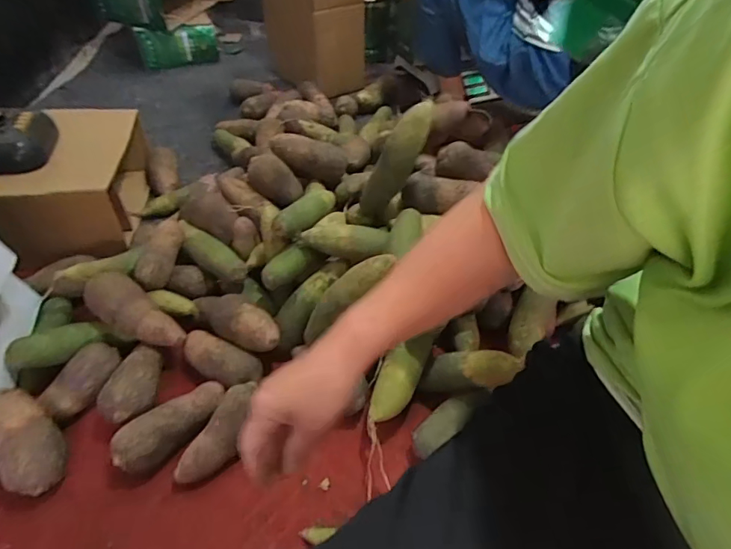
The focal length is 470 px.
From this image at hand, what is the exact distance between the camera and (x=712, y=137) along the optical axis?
0.16 meters

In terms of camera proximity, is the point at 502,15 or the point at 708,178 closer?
the point at 708,178

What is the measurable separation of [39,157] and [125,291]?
14.93 inches

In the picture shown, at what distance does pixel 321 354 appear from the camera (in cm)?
35.9

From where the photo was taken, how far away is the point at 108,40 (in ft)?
5.58

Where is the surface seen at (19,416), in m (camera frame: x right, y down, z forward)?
(-0.466, 0.192, 0.628)

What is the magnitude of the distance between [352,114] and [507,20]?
0.51 m

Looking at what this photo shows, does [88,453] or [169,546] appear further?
[88,453]

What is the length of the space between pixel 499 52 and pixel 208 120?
1.05m

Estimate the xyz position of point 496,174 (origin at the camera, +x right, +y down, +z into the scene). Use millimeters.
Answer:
(95, -72, 336)

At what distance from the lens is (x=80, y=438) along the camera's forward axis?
0.70 metres

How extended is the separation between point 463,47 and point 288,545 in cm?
135.5

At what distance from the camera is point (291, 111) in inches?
51.69

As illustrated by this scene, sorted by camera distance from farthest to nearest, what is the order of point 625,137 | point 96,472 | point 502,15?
point 502,15 → point 96,472 → point 625,137

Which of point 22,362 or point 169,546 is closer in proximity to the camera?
point 169,546

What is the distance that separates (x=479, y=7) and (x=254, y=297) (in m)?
0.83

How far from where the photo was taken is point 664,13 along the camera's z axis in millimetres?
189

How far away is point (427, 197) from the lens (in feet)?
2.49

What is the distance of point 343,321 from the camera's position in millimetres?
361

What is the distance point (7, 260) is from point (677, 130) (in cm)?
81.2

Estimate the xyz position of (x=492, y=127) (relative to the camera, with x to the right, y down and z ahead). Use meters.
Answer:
(0.335, -0.387, 1.231)

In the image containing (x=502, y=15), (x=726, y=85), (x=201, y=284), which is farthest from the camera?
(x=502, y=15)

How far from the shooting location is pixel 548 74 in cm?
103.9
